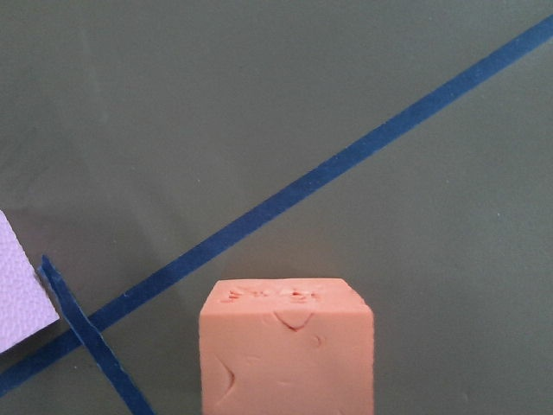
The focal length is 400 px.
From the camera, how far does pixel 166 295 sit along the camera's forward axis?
7.74 inches

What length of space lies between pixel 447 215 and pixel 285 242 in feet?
0.268

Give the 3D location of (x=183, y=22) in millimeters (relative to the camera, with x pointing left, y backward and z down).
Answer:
(45, -193, -90)

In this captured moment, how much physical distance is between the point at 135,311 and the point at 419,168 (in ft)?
0.514

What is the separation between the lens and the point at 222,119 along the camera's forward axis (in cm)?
19.5

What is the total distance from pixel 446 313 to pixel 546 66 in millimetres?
133

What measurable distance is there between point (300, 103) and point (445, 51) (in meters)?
0.076

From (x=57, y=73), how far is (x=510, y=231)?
0.771ft

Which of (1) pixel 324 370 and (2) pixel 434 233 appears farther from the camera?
(2) pixel 434 233

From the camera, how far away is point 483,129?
199 millimetres

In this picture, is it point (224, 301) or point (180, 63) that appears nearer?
point (224, 301)

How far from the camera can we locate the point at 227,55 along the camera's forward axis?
0.194m

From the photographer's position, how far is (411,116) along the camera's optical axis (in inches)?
7.78

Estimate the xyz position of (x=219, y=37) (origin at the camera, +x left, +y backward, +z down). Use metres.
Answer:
(0.028, -0.193, -0.083)

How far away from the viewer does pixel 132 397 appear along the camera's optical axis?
0.198 meters

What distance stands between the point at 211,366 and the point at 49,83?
0.153 meters

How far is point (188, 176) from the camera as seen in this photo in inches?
7.69

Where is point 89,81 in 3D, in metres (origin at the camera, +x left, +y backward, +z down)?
(0.090, -0.192, -0.061)

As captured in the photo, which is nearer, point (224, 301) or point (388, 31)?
point (224, 301)

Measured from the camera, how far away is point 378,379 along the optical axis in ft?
0.661

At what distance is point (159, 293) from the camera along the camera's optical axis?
19.7 centimetres
